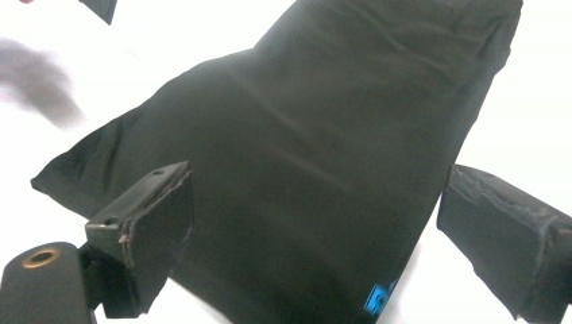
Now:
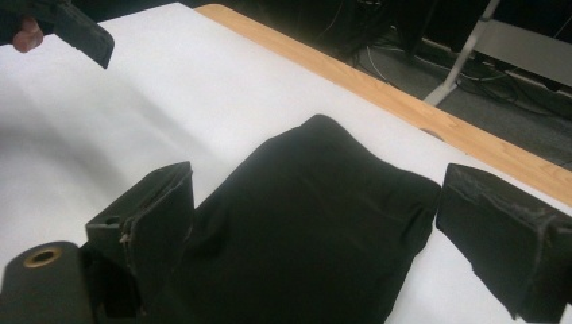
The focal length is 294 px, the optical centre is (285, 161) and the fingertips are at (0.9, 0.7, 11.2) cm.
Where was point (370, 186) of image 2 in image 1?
[436, 14]
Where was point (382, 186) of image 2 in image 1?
[451, 12]
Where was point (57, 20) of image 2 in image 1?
out of view
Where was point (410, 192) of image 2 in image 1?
[489, 8]
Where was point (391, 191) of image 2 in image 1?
[463, 13]
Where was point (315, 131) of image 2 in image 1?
out of view
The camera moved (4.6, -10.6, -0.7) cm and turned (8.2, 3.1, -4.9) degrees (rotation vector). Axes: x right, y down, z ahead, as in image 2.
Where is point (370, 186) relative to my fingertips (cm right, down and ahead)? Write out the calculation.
Match in image 1: (436, 14)
Lens distortion: small
Corrected for the turn = (436, 14) rotated by (-8.2, -3.1, 4.9) degrees = (418, 78)
Shift in y = 78 - 186 = -108 px
Pixels from centre = 78 - 161 = -83 px
Depth = (focal length * move down - pixels from centre * move ahead) / shift = (294 * (-10.6) - (-83) * (-0.7)) / (-108) = (-3116.4 - 58.1) / (-108) = -3174.5 / (-108) = 29.4 cm
Right of the camera = (x - centre x) * depth / focal length = (370 - 285) * 29.4 / 294 = 8.5 cm
Down from the camera = (y - centre y) * depth / focal length = (186 - 161) * 29.4 / 294 = 2.5 cm
Offset = (right, down, depth) - fingertips = (8.5, 2.5, 29.4) - (0.9, 0.7, 11.2) = (7.6, 1.8, 18.2) cm
Would the fingertips close on that exact spot? no
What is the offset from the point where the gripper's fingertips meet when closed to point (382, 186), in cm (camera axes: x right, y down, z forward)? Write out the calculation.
Match in image 1: (451, 12)
Lens distortion: small
Corrected for the turn = (451, 12) rotated by (-8.2, -3.1, 4.9) degrees = (432, 77)
Shift in y = 77 - 186 = -109 px
Pixels from centre = 77 - 161 = -84 px
Depth = (focal length * move down - pixels from centre * move ahead) / shift = (294 * (-10.6) - (-84) * (-0.7)) / (-109) = (-3116.4 - 58.8) / (-109) = -3175.2 / (-109) = 29.1 cm
Right of the camera = (x - centre x) * depth / focal length = (382 - 285) * 29.1 / 294 = 9.6 cm
Down from the camera = (y - centre y) * depth / focal length = (186 - 161) * 29.1 / 294 = 2.5 cm
Offset = (right, down, depth) - fingertips = (9.6, 2.5, 29.1) - (0.9, 0.7, 11.2) = (8.7, 1.8, 17.9) cm
Would the fingertips close on that exact spot? no
